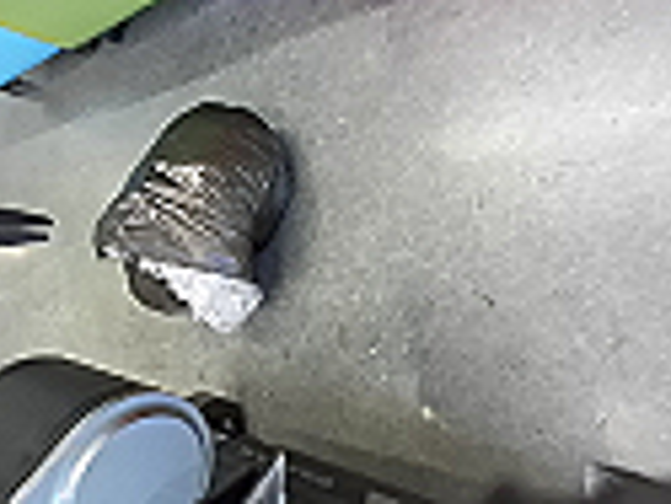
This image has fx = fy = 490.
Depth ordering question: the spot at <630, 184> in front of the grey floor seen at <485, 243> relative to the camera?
Yes.
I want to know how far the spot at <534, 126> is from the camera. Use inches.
Roughly 23.1 inches.
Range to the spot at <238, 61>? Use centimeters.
Roughly 91.8 centimeters.
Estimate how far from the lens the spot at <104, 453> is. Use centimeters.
Roughly 32.9 centimeters.
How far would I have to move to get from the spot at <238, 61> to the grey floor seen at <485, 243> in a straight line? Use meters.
Roughly 0.593 meters.
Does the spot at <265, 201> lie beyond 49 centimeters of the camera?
Yes.
